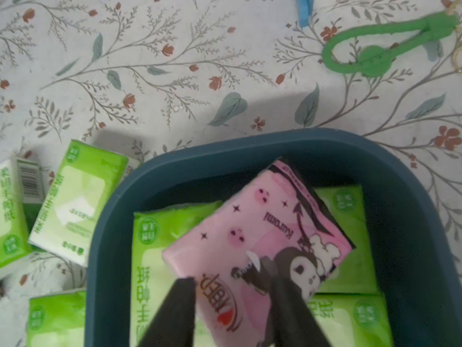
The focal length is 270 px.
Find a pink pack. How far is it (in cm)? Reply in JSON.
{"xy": [275, 229], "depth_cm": 11.8}
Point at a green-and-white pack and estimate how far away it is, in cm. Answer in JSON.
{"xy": [93, 170], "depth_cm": 19.6}
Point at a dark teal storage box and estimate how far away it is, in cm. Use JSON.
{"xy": [204, 173], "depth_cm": 16.4}
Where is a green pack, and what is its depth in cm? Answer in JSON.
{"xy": [57, 313], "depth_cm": 17.3}
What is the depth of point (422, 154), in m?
0.179
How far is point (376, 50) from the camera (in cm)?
19.8
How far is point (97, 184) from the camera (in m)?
0.192
